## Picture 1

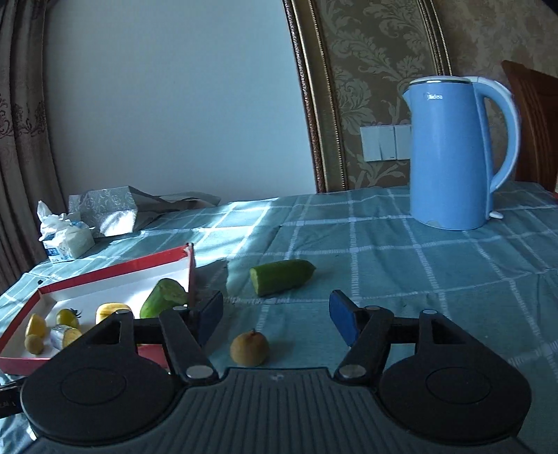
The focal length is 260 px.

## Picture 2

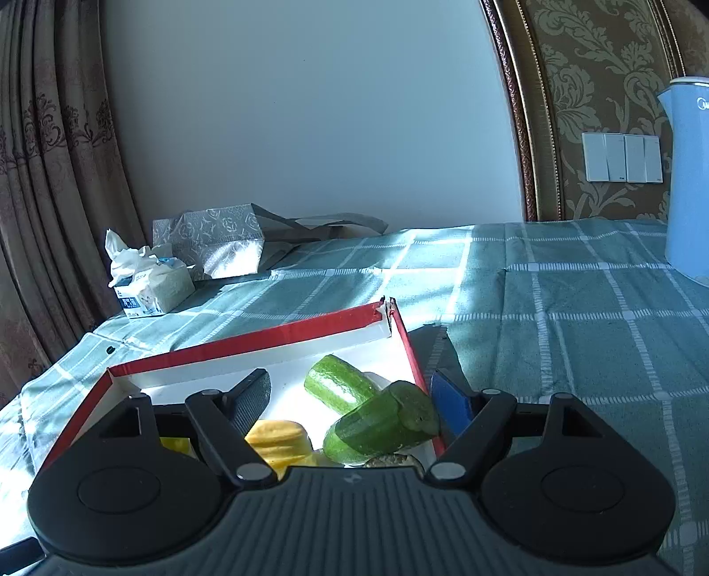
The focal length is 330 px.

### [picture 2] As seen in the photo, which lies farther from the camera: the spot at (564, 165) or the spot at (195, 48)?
the spot at (195, 48)

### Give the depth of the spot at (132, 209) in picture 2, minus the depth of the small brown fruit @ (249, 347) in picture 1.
86.2 cm

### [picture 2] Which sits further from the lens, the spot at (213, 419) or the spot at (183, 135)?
the spot at (183, 135)

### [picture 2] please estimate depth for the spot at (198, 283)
58.8 cm

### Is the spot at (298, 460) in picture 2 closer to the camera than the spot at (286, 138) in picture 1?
yep

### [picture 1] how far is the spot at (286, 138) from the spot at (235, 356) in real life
60.9 cm

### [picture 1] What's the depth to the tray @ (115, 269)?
34.7 cm

